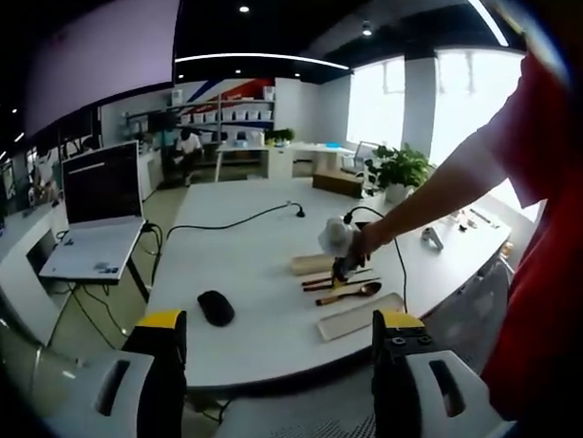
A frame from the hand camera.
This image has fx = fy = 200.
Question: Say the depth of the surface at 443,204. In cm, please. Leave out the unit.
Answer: 26.8

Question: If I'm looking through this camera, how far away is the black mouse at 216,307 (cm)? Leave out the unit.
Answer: 37.9

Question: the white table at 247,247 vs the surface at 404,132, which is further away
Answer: surface at 404,132

